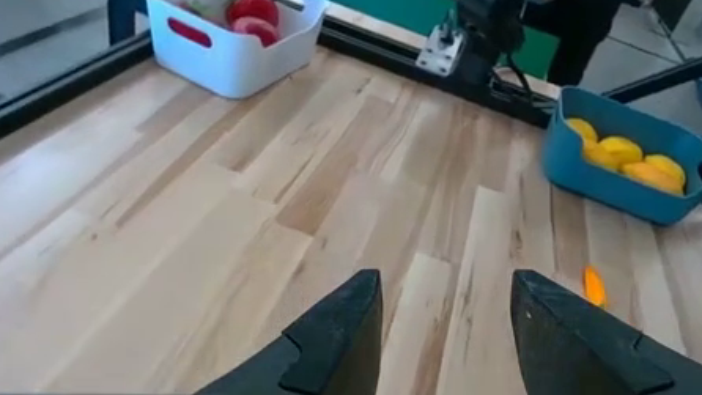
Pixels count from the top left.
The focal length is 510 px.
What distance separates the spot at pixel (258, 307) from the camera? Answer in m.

roughly 0.381 metres

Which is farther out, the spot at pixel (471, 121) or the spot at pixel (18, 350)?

the spot at pixel (471, 121)

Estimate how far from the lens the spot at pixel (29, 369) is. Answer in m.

roughly 0.316 metres

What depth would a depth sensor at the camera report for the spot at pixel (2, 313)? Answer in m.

roughly 0.339 metres

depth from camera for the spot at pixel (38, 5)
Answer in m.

roughly 2.570 metres

